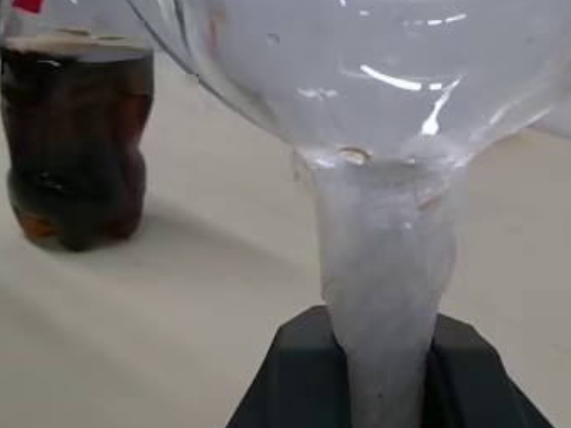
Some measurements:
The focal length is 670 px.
> Tell me the distance between the dark drink near (76, 101) and the bottle near (76, 64).
(a) 16 millimeters
(b) 28 millimeters
(c) 49 millimeters
a
> the depth at the bottle near (76, 64)?
(a) 281 millimeters
(b) 141 millimeters
a
> Looking at this picture, how long is the dark drink near (76, 101)?
(a) 97 millimeters
(b) 198 millimeters
a
> 100 millimeters of clearance, enough for the dark drink near (76, 101)?
(a) No
(b) Yes
b
